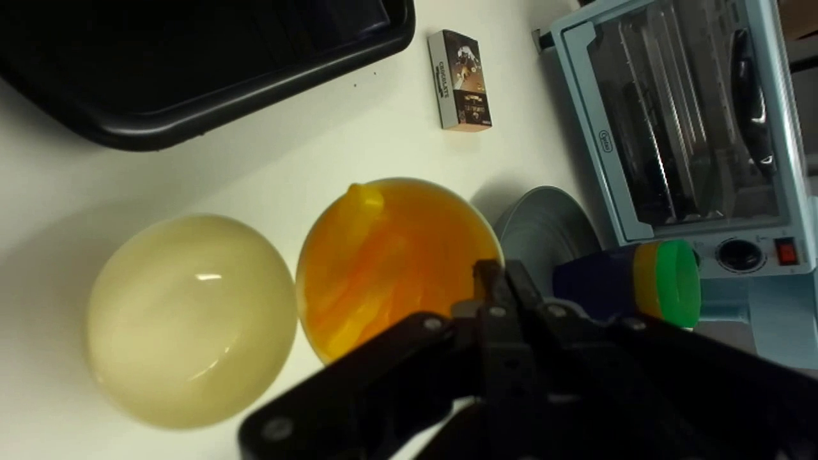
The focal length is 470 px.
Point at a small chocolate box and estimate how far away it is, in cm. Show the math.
Pixel: (452, 48)
Endpoints: (451, 30), (467, 131)
Apparent size = √((467 - 451)² + (131 - 30)²) = 102 px
True size ≈ 8.1 cm
Depth = focal length · true size / apparent size = 470 · 8.1 / 102 = 37.3 cm
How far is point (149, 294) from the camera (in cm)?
18.4
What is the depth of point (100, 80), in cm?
19.7
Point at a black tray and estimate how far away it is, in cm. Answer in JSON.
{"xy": [146, 72], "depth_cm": 21.0}
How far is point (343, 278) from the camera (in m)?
0.171
